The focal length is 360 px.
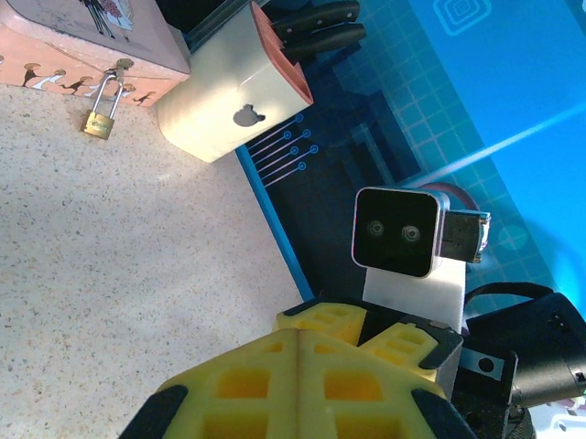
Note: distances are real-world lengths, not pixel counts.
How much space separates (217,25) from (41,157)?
1.763ft

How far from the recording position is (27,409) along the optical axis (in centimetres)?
25.0

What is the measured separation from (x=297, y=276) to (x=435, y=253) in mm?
565

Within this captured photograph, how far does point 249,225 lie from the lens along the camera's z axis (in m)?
0.63

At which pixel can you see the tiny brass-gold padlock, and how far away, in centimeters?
(99, 120), 40.1 centimeters

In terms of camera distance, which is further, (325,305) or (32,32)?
(32,32)

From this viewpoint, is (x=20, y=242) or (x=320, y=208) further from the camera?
(x=320, y=208)

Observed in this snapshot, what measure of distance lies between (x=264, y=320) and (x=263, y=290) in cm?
5.3

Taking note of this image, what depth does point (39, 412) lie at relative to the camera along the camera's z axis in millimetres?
256

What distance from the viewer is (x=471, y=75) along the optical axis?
0.61 metres

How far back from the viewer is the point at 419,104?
0.65 metres

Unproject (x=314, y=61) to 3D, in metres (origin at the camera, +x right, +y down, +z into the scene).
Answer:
(0.044, -0.318, 0.717)

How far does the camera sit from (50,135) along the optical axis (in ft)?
1.19

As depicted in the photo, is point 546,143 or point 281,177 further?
point 281,177

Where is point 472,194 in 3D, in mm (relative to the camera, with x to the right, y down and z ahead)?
(316, -43, 622)

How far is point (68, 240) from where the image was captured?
0.33 metres

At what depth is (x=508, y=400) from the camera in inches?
5.86

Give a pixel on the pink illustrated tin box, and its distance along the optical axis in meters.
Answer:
(78, 41), 0.335 meters

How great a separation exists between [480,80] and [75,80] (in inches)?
23.74
